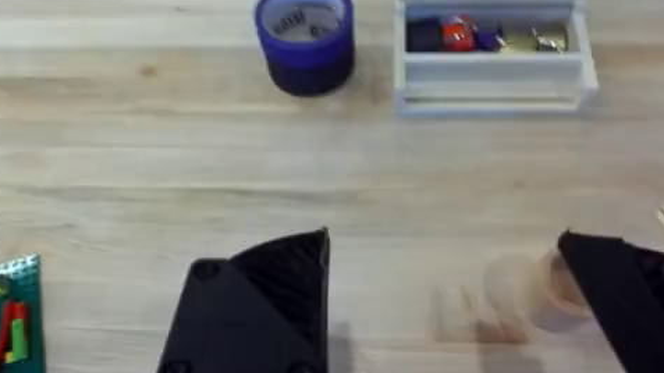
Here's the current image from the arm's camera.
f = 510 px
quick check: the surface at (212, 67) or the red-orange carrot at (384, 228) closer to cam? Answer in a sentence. There isn't a red-orange carrot in this view.
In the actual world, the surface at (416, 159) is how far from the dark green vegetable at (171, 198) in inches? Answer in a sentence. This photo doesn't show any dark green vegetable.
